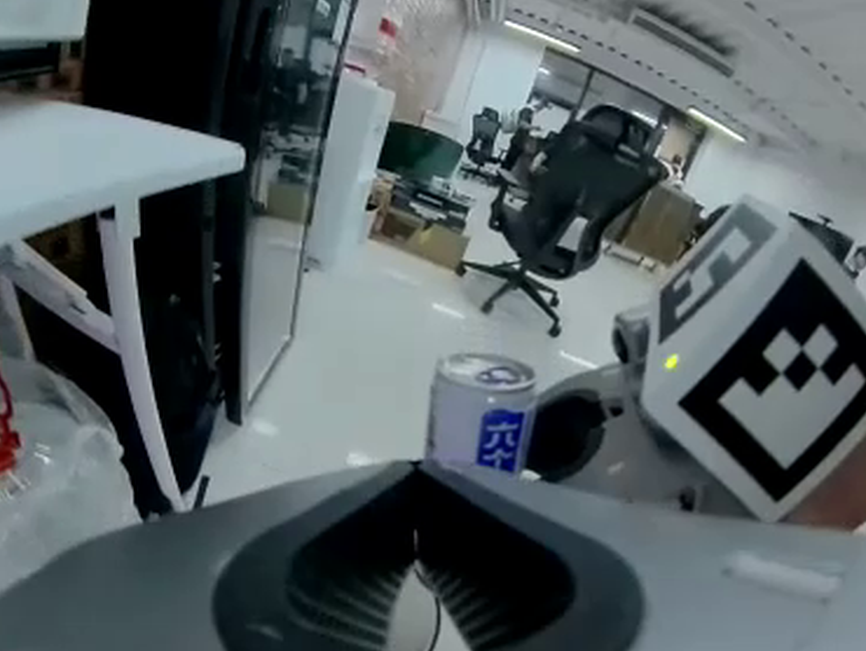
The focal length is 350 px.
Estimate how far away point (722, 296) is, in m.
0.081
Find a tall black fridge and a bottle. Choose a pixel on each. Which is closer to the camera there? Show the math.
Tall black fridge: pixel (176, 26), depth ≈ 42.5 cm
Bottle: pixel (483, 413), depth ≈ 13.8 cm
Depths: 13.8 < 42.5
Closer to the camera: bottle
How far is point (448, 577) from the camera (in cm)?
8.8
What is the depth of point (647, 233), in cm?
363.9
